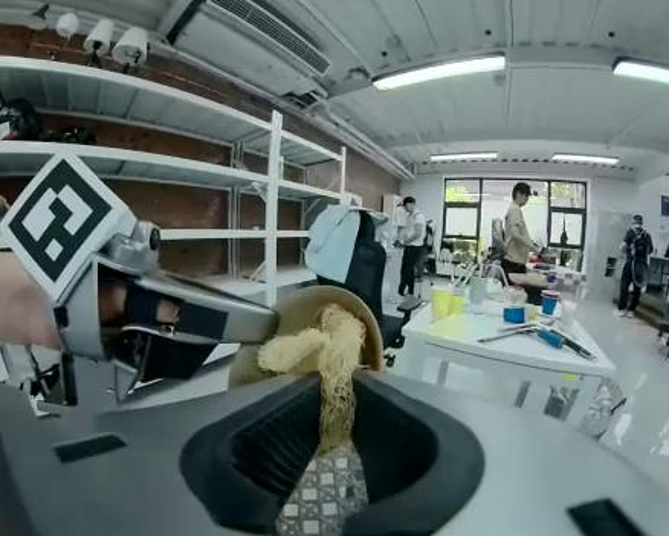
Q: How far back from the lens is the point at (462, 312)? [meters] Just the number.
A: 0.779
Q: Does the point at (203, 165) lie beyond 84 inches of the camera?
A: No
